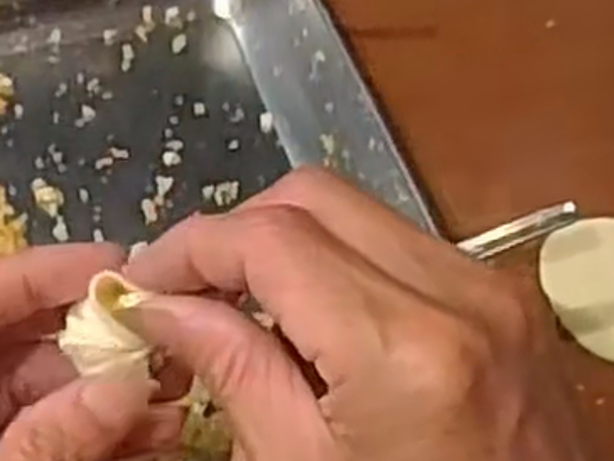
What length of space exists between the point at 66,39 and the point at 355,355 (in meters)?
0.308

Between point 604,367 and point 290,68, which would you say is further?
point 290,68

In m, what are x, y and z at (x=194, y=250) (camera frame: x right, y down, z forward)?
(-0.026, 0.005, 0.255)

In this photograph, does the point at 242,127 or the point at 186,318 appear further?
the point at 242,127

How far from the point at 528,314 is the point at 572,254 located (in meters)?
0.210

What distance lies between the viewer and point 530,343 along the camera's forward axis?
0.238 m

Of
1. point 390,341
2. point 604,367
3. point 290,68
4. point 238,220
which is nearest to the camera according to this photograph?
point 390,341

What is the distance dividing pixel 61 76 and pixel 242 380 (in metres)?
0.258

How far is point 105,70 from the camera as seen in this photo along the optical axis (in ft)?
1.585

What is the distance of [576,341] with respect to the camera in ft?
1.397

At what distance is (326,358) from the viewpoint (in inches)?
8.96

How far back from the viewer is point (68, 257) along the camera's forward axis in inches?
10.76

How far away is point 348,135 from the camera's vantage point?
17.24 inches

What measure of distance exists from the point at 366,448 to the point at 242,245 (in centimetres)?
5.2

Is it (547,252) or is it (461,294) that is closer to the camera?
(461,294)

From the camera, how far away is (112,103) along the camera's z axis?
47.1cm

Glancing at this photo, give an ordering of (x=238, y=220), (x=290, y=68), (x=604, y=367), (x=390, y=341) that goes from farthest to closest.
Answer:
1. (x=290, y=68)
2. (x=604, y=367)
3. (x=238, y=220)
4. (x=390, y=341)

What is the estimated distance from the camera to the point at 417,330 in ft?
0.731

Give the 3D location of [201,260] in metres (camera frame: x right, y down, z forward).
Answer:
(-0.024, 0.007, 0.254)

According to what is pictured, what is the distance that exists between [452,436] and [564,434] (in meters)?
0.036

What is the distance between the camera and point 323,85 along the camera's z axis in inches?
17.84

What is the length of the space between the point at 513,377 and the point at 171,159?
251 mm

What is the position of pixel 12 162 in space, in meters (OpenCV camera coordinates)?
(-0.119, -0.028, 0.446)
